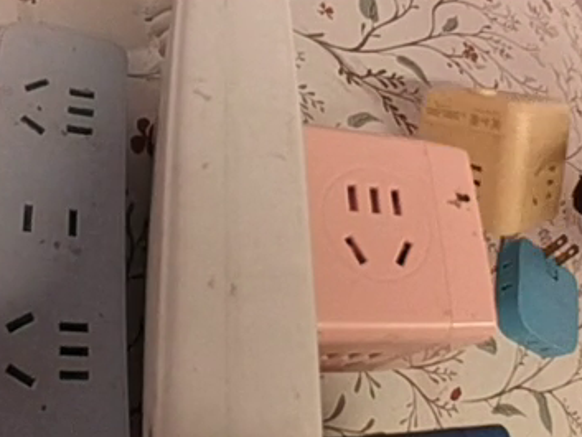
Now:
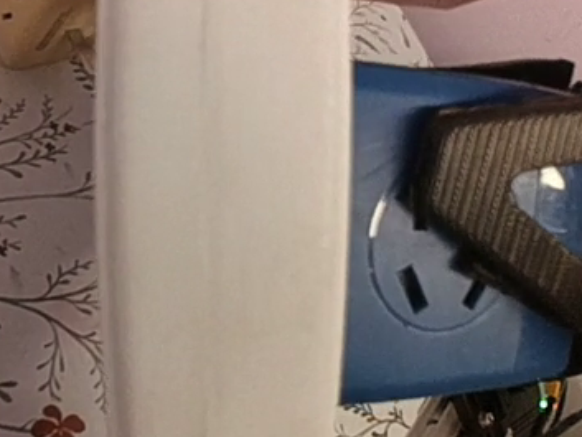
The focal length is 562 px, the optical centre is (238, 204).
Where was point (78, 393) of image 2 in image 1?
out of view
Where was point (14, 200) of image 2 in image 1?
hidden
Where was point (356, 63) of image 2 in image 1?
moved
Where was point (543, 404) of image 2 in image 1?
out of view
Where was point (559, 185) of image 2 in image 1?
out of view
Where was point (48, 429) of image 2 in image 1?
out of view
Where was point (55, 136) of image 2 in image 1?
hidden
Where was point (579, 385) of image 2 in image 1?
out of view
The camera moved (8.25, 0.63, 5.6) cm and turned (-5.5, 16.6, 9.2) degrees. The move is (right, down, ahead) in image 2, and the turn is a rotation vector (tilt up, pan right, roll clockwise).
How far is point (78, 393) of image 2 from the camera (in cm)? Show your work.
Same point in image 1: out of view, so can't triangulate
Depth ≈ 18.4 cm
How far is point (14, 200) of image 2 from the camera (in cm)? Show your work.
Same point in image 1: hidden, so can't triangulate
Depth ≈ 19.5 cm
